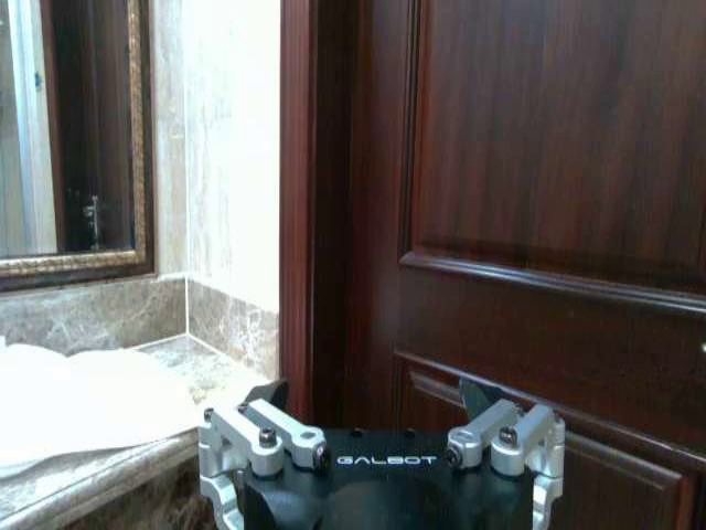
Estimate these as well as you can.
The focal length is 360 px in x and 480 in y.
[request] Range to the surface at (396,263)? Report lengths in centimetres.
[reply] roughly 67.4 cm
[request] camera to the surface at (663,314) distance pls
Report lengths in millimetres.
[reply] roughly 443 mm
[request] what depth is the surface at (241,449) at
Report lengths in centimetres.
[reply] roughly 13.2 cm
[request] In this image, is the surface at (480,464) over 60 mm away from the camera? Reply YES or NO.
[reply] YES
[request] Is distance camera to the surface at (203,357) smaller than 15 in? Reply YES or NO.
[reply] NO
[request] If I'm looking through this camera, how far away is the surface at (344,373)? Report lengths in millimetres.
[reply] roughly 764 mm
